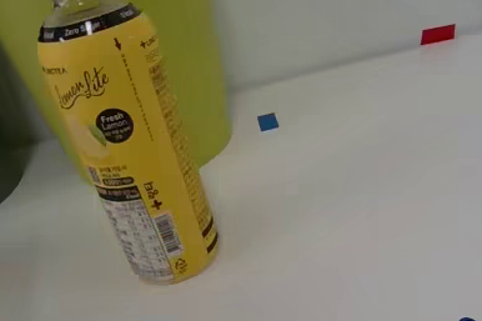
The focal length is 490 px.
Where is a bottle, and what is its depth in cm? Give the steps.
Pixel: (104, 71)
Edge pixels: (63, 122), (170, 90)
Apparent span = sqrt((170 - 63)^2 + (122 - 90)^2) = 112 px
Physical span: about 5.9 cm
Distance = focal length * physical span / apparent span = 490 * 5.9 / 112 = 25.8 cm
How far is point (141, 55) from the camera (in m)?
0.250
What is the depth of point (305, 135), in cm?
46.4
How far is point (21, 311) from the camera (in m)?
0.327
